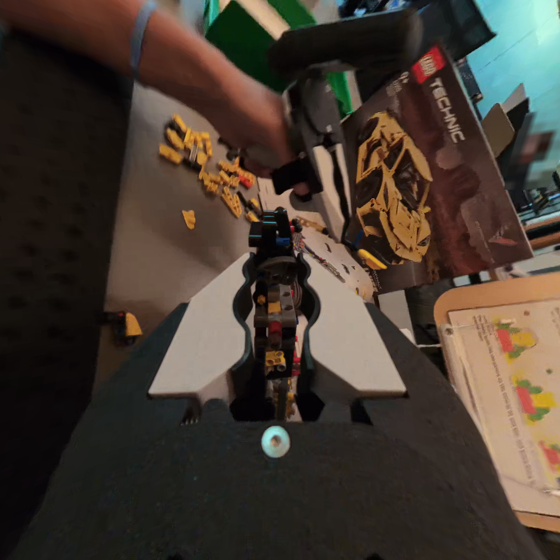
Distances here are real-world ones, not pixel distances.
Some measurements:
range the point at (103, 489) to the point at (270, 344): 4.0 inches
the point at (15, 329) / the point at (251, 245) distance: 7.1 inches
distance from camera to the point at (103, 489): 1.7 inches
